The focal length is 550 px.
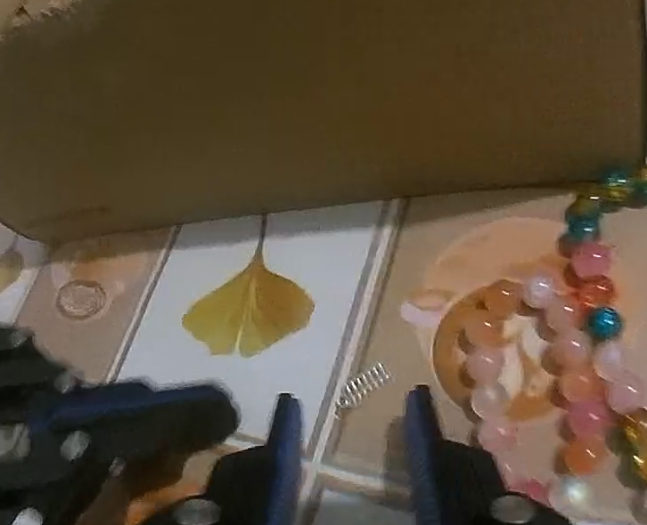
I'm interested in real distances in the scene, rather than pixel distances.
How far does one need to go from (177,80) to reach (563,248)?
11.5 centimetres

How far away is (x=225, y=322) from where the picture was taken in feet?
0.600

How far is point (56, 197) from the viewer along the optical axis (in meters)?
0.216

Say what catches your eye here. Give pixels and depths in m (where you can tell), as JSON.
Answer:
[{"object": "bead bracelets", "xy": [613, 365]}, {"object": "cardboard box", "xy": [355, 44], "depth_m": 0.121}, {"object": "small spring", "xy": [362, 389], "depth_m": 0.148}]

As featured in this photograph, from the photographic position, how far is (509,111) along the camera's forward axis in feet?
0.424

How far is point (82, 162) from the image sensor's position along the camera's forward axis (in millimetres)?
186

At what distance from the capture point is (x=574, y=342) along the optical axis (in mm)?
122

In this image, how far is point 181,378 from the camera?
0.590 ft

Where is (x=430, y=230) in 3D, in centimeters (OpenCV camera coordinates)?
(3.2, -1.0, 16.4)

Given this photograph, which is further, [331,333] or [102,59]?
[331,333]

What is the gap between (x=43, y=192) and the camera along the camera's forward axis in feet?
0.705

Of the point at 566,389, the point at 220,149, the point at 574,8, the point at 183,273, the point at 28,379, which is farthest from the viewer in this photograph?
the point at 183,273

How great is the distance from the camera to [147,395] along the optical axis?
14.5cm

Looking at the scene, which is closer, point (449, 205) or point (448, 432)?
point (448, 432)

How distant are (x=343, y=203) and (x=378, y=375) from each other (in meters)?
0.063

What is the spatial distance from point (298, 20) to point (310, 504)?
0.122 meters

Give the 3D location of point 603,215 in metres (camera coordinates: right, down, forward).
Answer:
(0.078, -0.013, 0.138)
